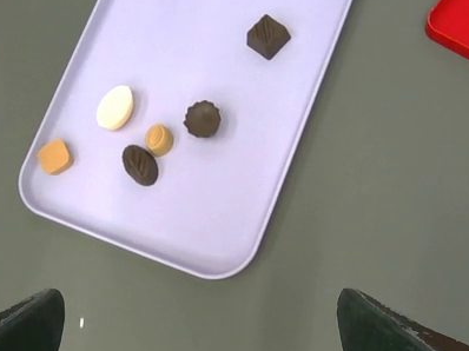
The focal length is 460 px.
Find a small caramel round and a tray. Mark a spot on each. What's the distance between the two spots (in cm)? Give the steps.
Small caramel round: at (159, 140), depth ~ 37.2 cm
Tray: at (176, 13), depth ~ 40.9 cm
Difference in the image plane ~ 12.2 cm
Depth difference = 40.9 - 37.2 = 3.7 cm
Distance = sqrt(difference in the image plane**2 + depth difference**2) = sqrt(12.2**2 + 3.7**2) = 12.7 cm
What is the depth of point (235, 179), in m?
0.364
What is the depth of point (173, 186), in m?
0.376
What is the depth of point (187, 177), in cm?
37.5
